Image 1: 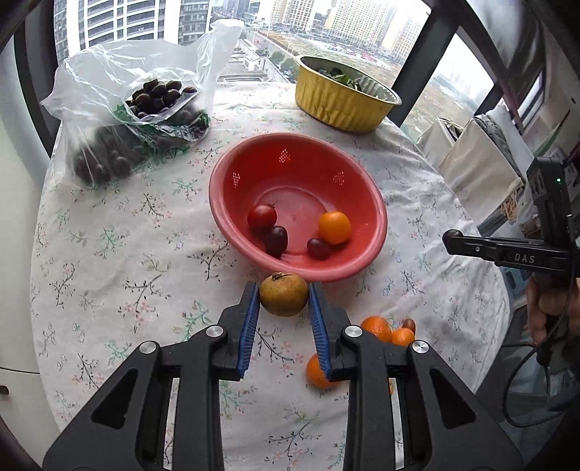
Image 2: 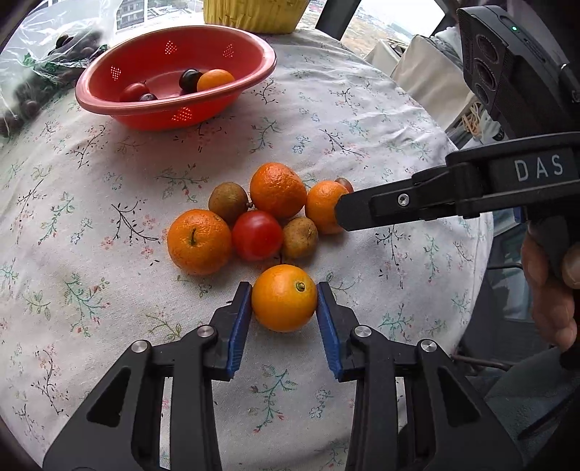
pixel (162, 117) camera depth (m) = 0.134
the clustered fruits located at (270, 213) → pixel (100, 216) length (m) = 0.127
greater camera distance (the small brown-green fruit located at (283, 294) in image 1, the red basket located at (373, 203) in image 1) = red basket
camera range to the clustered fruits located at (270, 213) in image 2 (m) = 0.140
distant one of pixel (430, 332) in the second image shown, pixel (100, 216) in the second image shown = pixel (430, 332) in the second image shown
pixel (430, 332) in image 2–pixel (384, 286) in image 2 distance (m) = 0.076
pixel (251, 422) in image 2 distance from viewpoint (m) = 0.105
